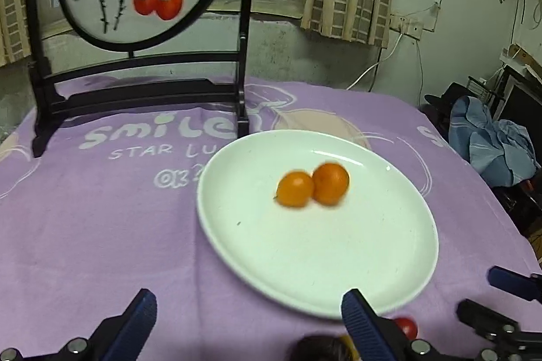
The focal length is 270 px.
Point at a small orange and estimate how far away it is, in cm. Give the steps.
Pixel: (295, 188)
Endpoints: (294, 170), (294, 207)
Span in the image = 207 - 170 = 37 px
True span ~ 3.7 cm
Depth = focal length * true span / span in the image = 270 * 3.7 / 37 = 27.0 cm
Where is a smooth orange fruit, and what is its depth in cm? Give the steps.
Pixel: (331, 180)
Endpoints: (330, 162), (330, 205)
Span in the image = 205 - 162 = 43 px
True span ~ 4.5 cm
Depth = focal length * true span / span in the image = 270 * 4.5 / 43 = 28.3 cm
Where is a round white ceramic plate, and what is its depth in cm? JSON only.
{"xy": [375, 243], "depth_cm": 25.7}
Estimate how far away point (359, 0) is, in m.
0.602
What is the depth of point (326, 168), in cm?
27.3
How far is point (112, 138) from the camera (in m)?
0.348
